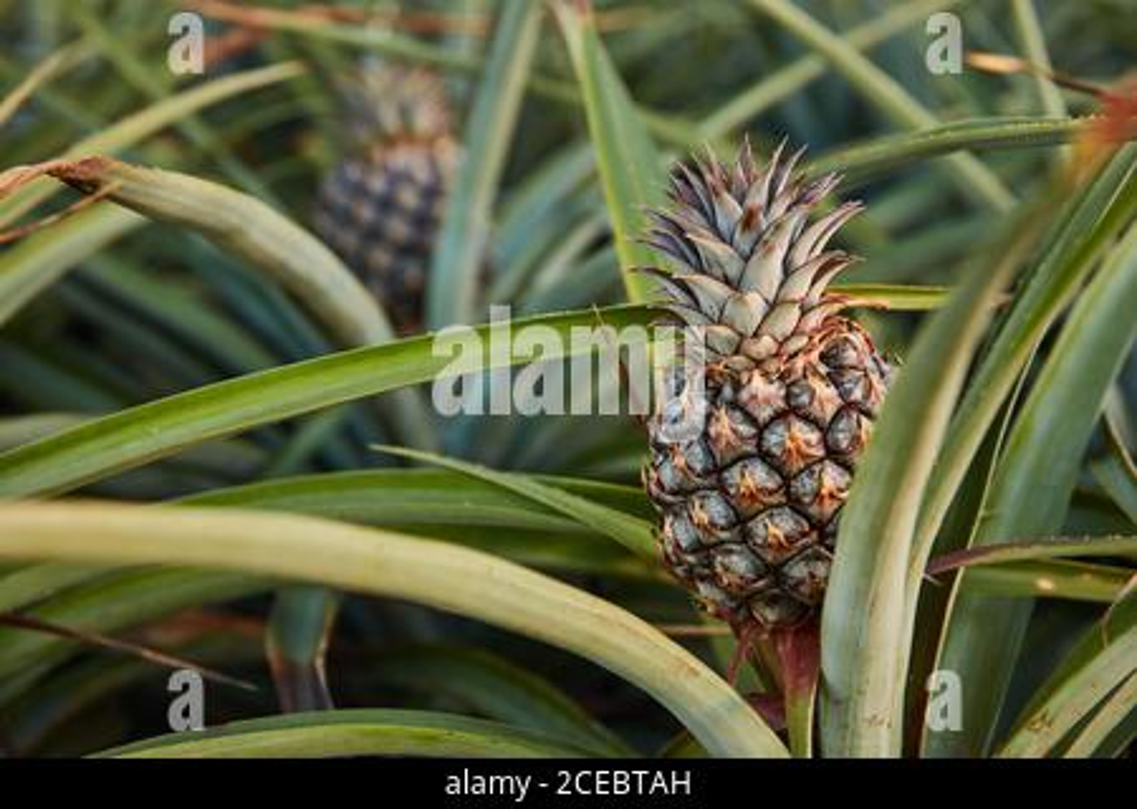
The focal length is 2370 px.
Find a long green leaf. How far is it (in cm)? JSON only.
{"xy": [893, 519], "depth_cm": 113.2}
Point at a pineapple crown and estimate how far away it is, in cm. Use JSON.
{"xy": [749, 256], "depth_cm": 123.2}
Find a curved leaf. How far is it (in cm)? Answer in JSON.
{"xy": [354, 739], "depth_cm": 124.8}
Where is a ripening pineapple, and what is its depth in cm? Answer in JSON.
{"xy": [756, 390], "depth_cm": 122.4}
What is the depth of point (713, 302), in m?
1.234
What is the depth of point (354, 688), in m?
1.775
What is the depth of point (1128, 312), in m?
1.383
